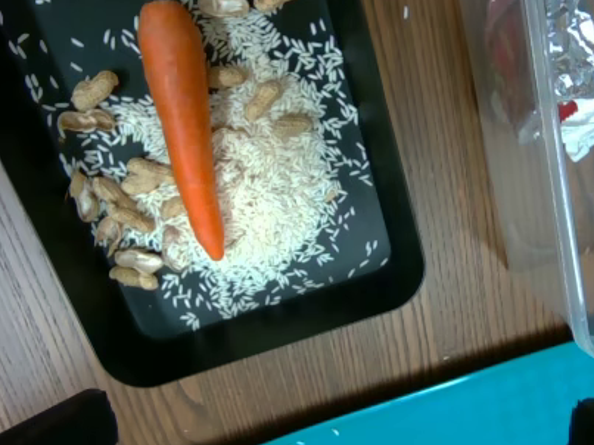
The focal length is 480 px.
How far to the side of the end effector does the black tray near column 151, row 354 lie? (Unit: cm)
Should be 11.7 cm to the left.
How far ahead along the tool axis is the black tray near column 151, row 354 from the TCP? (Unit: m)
Estimated 0.161 m.
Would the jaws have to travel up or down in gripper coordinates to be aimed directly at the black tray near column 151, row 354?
Go down.
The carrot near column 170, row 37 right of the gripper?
nope
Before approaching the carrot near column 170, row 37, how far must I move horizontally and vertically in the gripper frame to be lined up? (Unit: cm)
It's 8.3 cm to the left and 6.2 cm up in the gripper's frame.
